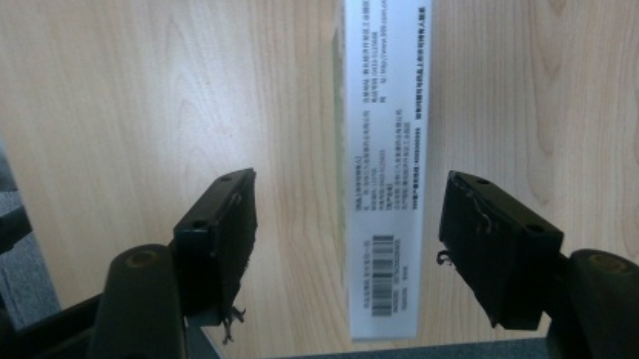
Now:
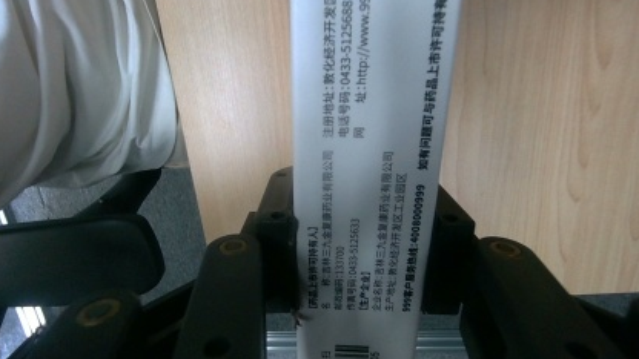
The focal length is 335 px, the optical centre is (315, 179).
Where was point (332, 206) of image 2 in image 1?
moved
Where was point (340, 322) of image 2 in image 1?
moved
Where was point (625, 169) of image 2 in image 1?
[607, 156]
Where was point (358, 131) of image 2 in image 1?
moved
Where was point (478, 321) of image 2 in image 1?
on the gripper
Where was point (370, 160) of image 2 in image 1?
moved
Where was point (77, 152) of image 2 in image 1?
out of view
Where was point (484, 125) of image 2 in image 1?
hidden
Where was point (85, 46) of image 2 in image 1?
out of view
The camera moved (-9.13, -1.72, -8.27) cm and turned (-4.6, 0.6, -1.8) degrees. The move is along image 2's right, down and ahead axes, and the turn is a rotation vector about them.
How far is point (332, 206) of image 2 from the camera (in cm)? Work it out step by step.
In image 1: it moved, so can't triangulate
Depth ≈ 6.9 cm
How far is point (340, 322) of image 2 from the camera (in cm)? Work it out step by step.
In image 1: it moved, so can't triangulate
Depth ≈ 8.0 cm
